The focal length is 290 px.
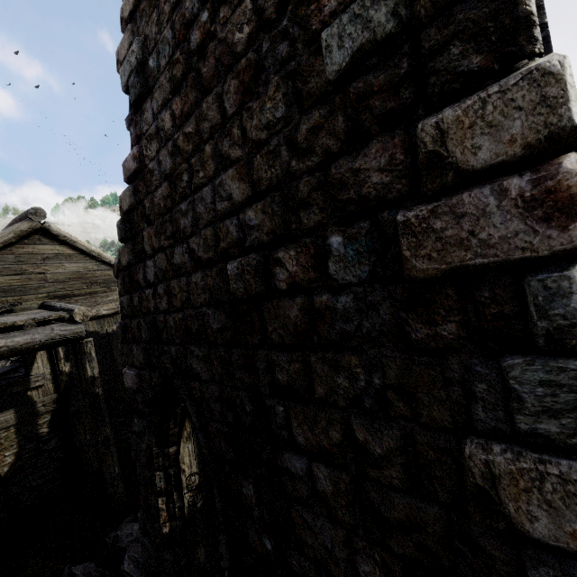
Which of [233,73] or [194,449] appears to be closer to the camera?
[233,73]

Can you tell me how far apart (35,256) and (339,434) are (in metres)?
10.9

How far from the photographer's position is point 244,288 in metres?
2.49

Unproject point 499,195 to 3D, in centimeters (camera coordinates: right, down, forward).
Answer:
(91, -40, 124)

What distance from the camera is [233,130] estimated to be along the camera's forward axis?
2602 mm

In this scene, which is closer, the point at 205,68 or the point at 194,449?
the point at 205,68

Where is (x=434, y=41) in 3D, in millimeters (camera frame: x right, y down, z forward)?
(724, -1231, 1435)

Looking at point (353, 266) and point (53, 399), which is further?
point (53, 399)

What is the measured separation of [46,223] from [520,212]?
38.1ft

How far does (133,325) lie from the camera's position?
4.79 m

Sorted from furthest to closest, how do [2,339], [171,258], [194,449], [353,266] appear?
[2,339]
[194,449]
[171,258]
[353,266]

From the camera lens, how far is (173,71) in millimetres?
3322

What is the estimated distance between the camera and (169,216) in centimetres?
363

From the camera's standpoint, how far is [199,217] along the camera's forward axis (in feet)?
10.2

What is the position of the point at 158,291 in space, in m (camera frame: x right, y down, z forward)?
(-1.81, 0.04, 4.00)

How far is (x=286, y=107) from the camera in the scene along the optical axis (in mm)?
2146

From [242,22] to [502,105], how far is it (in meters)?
2.31

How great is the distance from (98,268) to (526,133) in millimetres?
12020

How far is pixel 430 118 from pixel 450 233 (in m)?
0.57

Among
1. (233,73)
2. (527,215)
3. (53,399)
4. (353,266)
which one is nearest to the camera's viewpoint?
(527,215)

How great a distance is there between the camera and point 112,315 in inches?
413

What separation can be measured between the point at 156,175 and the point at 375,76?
10.3ft

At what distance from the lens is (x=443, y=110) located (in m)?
1.39
